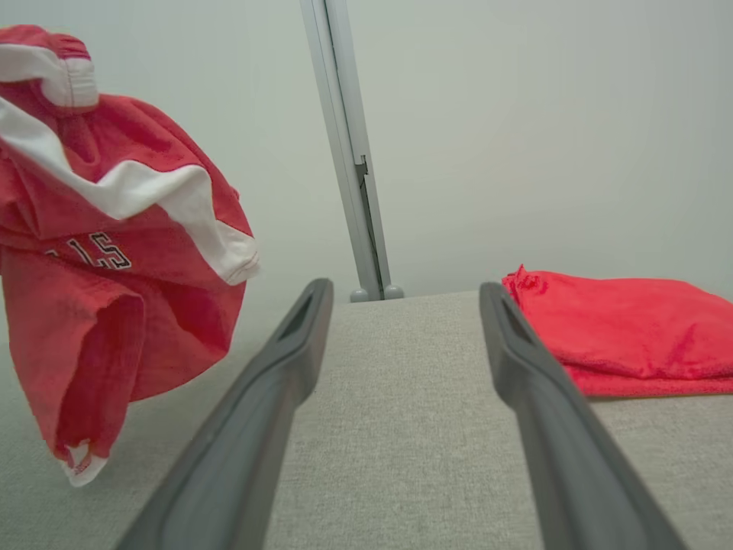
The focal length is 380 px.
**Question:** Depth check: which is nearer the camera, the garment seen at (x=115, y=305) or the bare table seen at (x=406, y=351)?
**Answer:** The garment

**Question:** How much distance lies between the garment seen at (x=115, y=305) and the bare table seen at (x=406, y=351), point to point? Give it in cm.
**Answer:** Around 21.6 centimeters

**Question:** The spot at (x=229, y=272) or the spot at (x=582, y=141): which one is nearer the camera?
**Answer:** The spot at (x=229, y=272)

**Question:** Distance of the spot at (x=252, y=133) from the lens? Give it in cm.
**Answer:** Around 66.0 centimeters

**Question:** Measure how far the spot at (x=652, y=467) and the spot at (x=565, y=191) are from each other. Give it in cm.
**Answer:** Around 52.3 centimeters

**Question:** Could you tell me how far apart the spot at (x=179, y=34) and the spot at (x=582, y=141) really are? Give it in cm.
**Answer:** Around 67.4 centimeters

